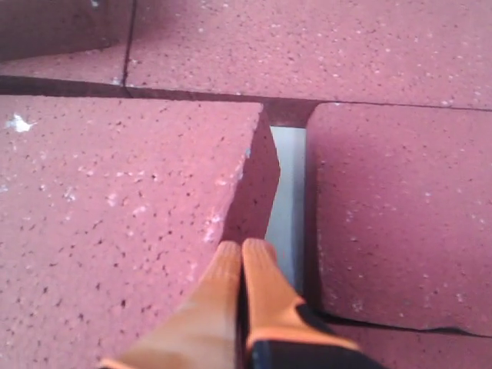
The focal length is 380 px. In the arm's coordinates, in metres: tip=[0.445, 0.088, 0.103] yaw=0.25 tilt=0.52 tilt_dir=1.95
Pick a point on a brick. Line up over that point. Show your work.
Brick: pixel (398, 184)
Going straight down, the gripper lands at: (252, 253)
Offset right in the image ≈ 0.078 m
Offset up in the image ≈ 0.038 m
Image right, in the arm's axes = (cos(yaw), sin(yaw)) = (cos(0.25), sin(0.25)) = (0.969, 0.247)
Image up, in the arm's axes = (-sin(yaw), cos(yaw)) = (-0.247, 0.969)
Move = offset right · image right + offset up · image up = 0.078 · (0.969, 0.247) + 0.038 · (-0.247, 0.969) = (0.066, 0.056) m
Goal = tip + move = (0.445, 0.088) + (0.066, 0.056) = (0.511, 0.144) m
Distance to move = √(0.066² + 0.056²) = 0.087 m
Lined up before moving (within 0.02 m)? 0.087 ≥ 0.02, so no
